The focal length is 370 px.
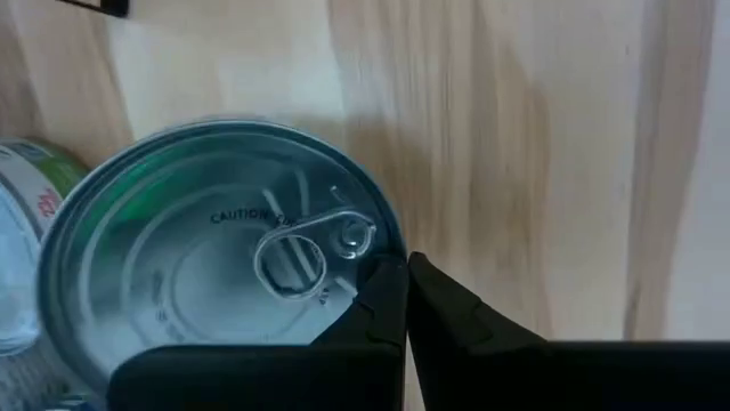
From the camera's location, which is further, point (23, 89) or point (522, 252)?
point (23, 89)

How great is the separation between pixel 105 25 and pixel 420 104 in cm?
11.5

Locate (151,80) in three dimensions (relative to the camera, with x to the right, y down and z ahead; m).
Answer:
(-0.078, -0.046, 0.131)

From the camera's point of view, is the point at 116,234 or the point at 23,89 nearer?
the point at 116,234

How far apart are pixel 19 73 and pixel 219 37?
0.299 ft

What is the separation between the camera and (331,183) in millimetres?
116

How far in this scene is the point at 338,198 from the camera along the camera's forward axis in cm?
11.6

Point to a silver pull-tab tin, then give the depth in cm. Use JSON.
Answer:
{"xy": [217, 263], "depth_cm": 11.7}

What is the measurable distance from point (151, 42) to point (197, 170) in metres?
0.053

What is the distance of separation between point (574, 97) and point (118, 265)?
145 millimetres

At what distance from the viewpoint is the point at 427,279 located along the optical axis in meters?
0.087

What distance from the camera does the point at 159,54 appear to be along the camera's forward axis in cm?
12.7

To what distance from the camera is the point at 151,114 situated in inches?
5.30

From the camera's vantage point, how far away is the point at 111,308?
11.6cm

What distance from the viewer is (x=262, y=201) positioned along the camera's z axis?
0.115 m

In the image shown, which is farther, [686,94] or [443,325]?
[686,94]

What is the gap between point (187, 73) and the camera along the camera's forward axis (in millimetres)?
127

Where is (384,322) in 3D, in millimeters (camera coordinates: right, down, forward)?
(3, 20, 66)
